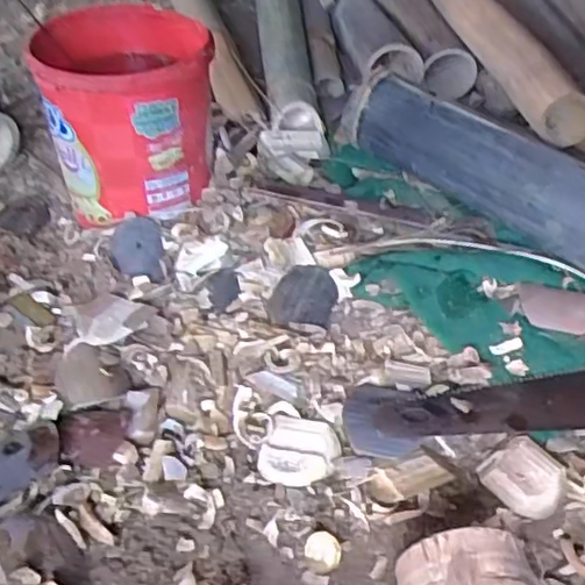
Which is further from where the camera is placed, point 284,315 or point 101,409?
point 284,315

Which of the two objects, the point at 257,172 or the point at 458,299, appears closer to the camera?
the point at 458,299

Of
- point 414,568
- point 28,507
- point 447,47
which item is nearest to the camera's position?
point 414,568

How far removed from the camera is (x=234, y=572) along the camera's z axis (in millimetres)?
414

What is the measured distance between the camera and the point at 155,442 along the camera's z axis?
477 millimetres

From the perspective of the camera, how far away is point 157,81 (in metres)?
0.537

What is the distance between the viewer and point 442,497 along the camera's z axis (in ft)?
1.493

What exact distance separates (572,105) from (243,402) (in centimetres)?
37.5

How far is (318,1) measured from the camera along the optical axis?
0.882 metres

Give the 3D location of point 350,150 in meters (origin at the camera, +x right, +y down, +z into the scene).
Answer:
(0.055, -0.135, 0.706)

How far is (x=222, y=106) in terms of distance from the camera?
73.4 centimetres

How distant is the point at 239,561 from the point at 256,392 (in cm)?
12.1

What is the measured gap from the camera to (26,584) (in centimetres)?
40.0

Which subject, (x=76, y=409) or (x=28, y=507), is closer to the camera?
(x=28, y=507)

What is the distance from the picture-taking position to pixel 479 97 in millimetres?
789

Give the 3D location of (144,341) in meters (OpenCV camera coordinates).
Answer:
(-0.108, 0.036, 0.542)

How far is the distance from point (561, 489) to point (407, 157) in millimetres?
320

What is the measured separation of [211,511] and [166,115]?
11.56 inches

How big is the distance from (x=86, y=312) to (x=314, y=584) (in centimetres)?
26.3

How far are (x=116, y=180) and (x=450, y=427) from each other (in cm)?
32.3

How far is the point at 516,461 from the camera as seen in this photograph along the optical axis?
0.467 meters

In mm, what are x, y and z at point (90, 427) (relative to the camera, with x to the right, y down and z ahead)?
(-131, 87, 477)

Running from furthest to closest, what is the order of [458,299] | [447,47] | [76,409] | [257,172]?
[447,47], [257,172], [458,299], [76,409]
